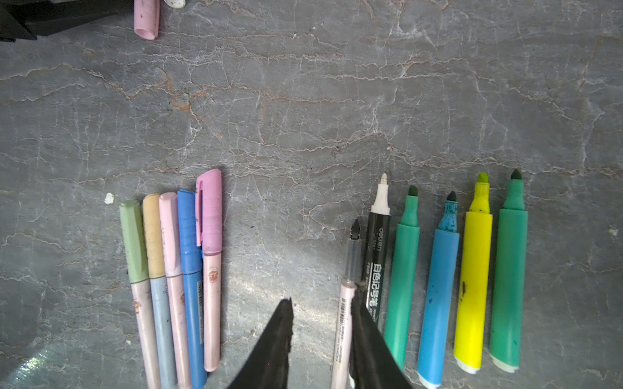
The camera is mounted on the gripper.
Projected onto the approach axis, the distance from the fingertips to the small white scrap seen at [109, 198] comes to 3.8 in.
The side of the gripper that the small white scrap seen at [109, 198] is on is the left.
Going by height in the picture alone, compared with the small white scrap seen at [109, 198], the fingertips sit lower.
